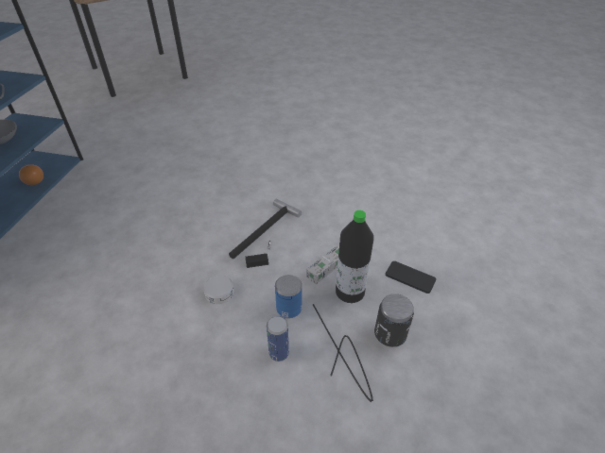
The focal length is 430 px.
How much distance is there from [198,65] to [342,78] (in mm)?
813

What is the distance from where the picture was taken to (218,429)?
1.005m

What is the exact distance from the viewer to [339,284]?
123.4 cm

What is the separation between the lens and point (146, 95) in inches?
85.82

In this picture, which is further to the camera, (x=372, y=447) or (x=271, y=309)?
(x=271, y=309)

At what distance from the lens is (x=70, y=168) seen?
1.723 meters

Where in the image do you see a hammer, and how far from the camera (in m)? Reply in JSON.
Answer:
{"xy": [266, 226], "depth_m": 1.464}

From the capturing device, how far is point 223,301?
4.113 ft

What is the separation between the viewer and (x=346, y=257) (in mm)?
1140

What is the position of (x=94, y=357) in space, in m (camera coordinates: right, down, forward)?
(-0.546, 0.343, 1.137)

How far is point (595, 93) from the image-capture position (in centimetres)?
220.6

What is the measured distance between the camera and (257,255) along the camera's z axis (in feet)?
4.486

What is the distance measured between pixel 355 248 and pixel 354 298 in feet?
0.690

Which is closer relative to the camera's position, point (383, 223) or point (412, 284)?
point (412, 284)

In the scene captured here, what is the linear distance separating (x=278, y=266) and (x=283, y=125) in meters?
0.844

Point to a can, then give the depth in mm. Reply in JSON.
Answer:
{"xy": [278, 338], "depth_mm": 1049}

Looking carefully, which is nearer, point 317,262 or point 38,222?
point 317,262

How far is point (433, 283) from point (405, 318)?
0.906 ft

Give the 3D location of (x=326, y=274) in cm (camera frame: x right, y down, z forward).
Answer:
(7.4, 14.6, 132.9)
